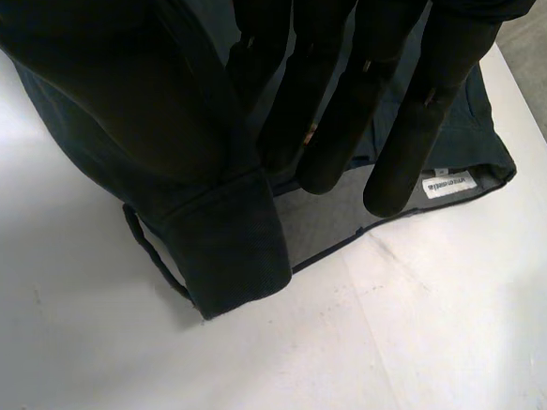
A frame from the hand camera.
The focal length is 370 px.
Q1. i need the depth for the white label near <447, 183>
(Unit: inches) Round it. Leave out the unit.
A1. 13

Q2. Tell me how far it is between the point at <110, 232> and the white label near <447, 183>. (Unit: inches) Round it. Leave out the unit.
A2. 11

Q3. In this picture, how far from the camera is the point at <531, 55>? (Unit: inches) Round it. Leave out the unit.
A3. 23

